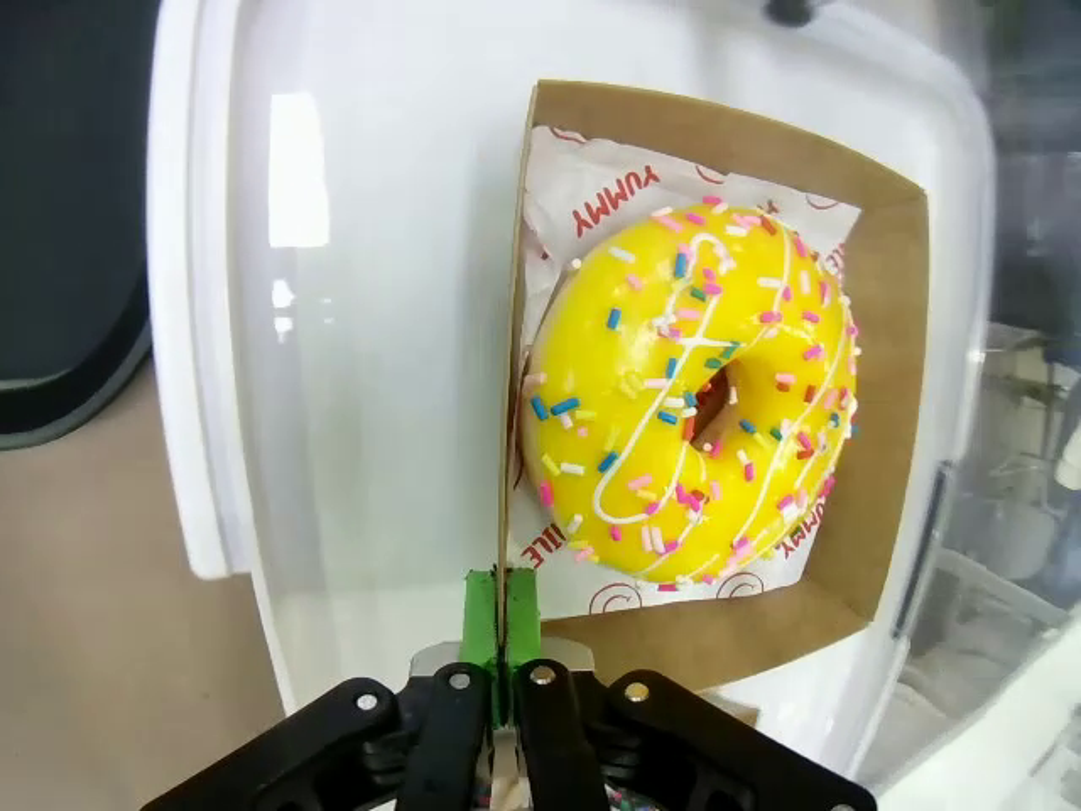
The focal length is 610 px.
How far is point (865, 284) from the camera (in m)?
0.167
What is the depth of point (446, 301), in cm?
16.2
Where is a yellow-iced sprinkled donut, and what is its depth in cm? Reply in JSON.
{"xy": [706, 288], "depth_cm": 11.8}
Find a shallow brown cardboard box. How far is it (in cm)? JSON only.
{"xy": [706, 642], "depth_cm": 17.4}
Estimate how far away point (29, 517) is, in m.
0.137
